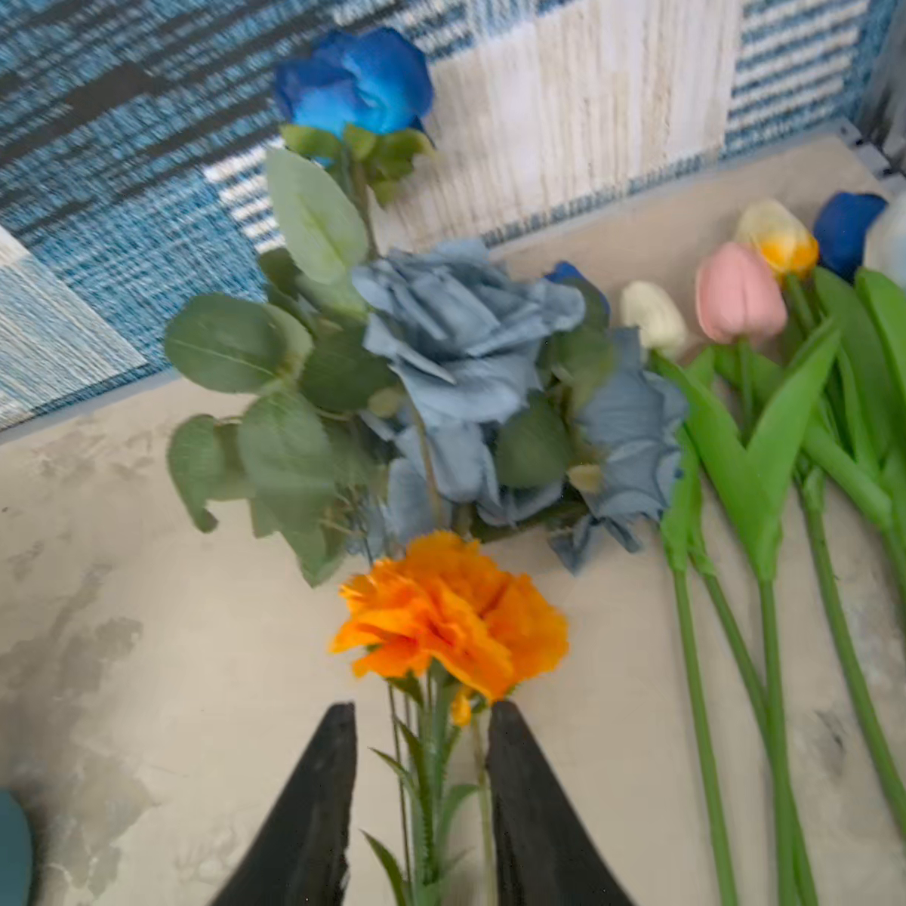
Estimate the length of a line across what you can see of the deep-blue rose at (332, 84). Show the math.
Physical size ≈ 7.3 cm
Opposite edges: (274, 89), (429, 76)
Apparent size = √((429 - 274)² + (89 - 76)²) = 156 px
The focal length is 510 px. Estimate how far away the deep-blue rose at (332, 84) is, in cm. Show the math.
Depth = focal length · physical size / apparent size = 510 · 7.3 / 156 = 23.9 cm
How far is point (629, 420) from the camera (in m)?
0.205
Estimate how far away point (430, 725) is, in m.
0.173
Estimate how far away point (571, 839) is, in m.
0.064
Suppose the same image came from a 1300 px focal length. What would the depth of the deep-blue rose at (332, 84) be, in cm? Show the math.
Depth = focal length · physical size / apparent size = 1300 · 7.3 / 156 = 60.8 cm
